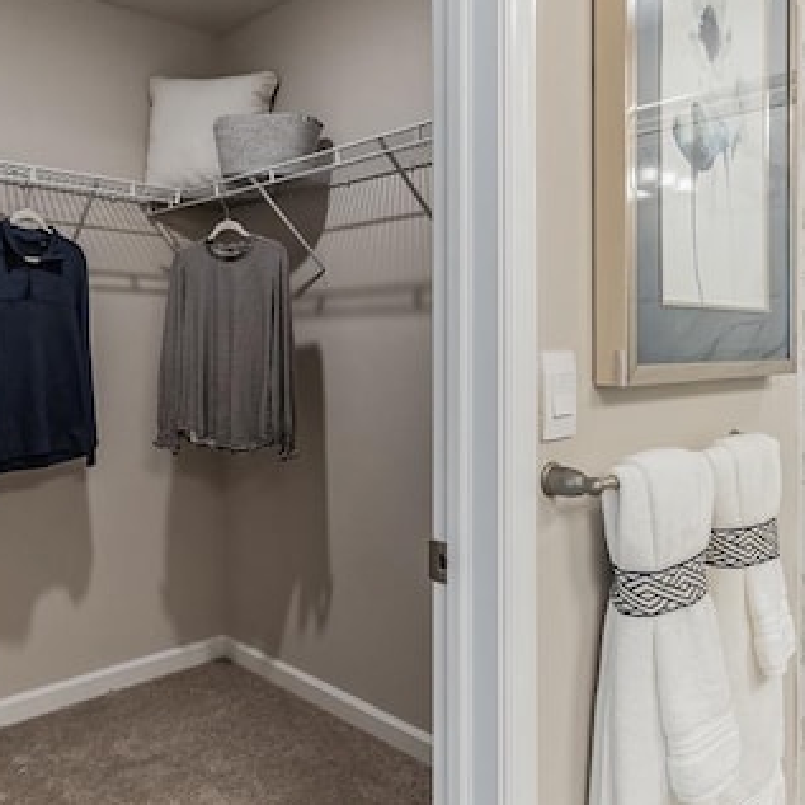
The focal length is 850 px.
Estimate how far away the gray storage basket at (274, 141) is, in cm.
262.7
